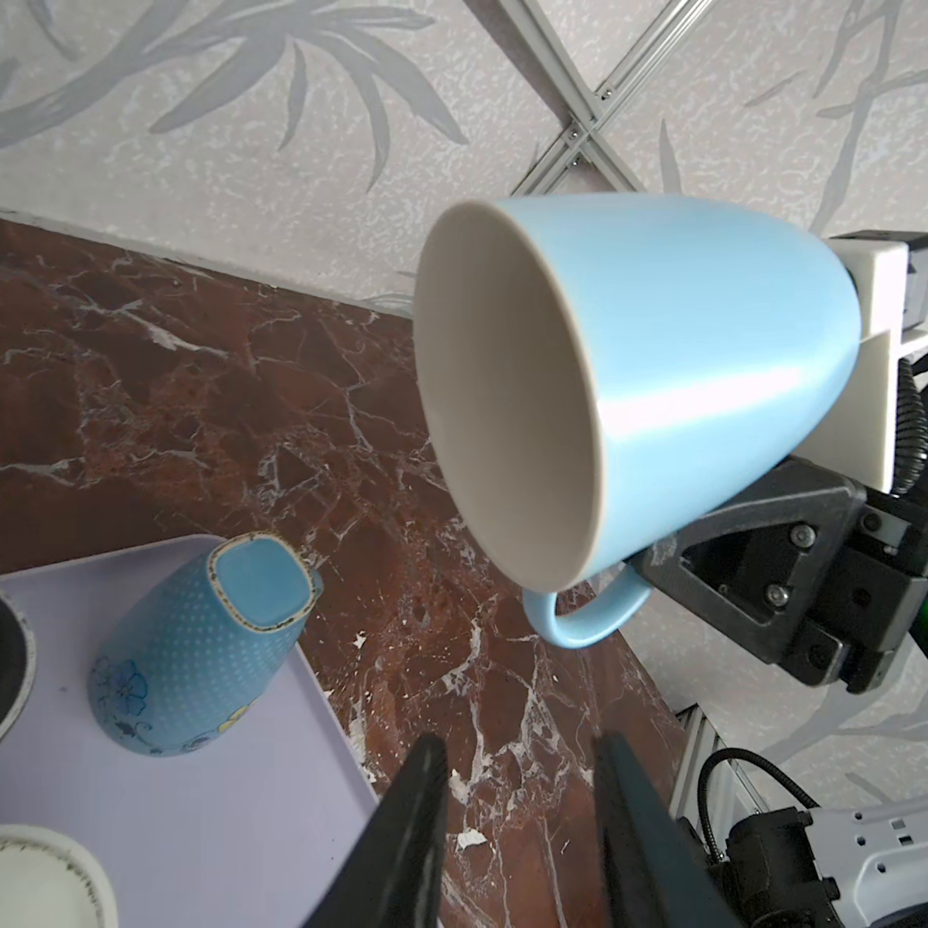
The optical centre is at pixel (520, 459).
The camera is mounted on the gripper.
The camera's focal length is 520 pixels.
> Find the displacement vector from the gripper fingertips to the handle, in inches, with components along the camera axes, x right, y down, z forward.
[0.7, -0.1, 2.5]
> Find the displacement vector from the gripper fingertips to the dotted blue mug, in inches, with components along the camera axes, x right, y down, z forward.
[-6.0, 1.4, 5.8]
